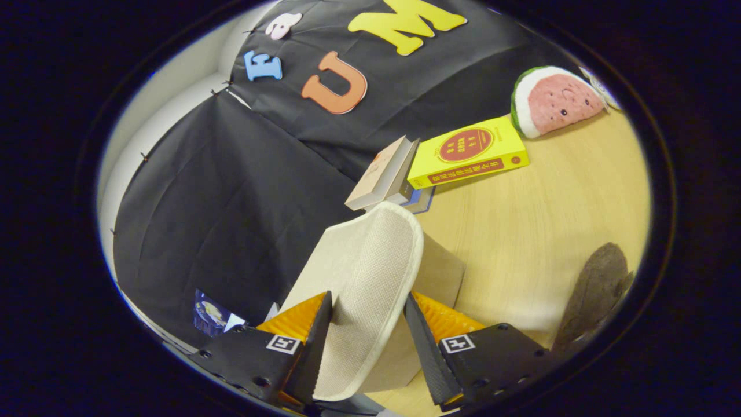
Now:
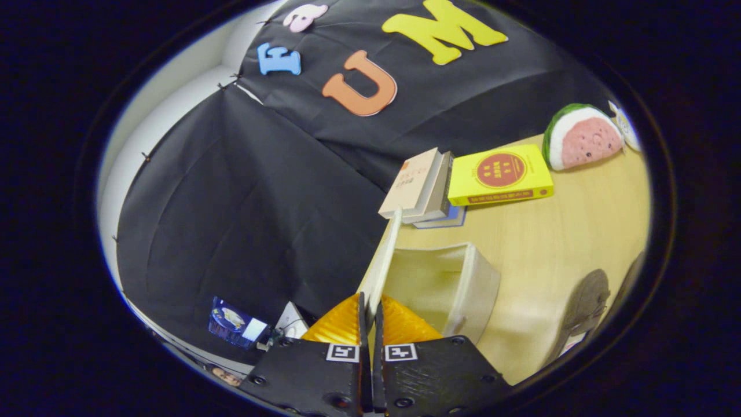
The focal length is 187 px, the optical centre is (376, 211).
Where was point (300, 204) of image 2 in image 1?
[282, 204]
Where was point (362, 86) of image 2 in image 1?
[336, 85]
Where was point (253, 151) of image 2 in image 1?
[240, 153]
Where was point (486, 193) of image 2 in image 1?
[447, 168]
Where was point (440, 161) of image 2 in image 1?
[409, 148]
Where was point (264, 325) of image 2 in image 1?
[242, 321]
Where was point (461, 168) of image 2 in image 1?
[425, 149]
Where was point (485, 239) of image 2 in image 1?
[450, 222]
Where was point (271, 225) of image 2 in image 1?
[255, 224]
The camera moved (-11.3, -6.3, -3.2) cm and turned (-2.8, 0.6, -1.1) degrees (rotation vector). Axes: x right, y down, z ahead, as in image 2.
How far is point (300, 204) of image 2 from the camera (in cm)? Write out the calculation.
Same point in image 1: (282, 204)
Lens distortion: too large to triangulate
Depth by eye ≈ 100.3 cm
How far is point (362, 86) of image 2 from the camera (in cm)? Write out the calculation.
Same point in image 1: (336, 85)
Lens distortion: too large to triangulate
Depth by eye ≈ 63.5 cm
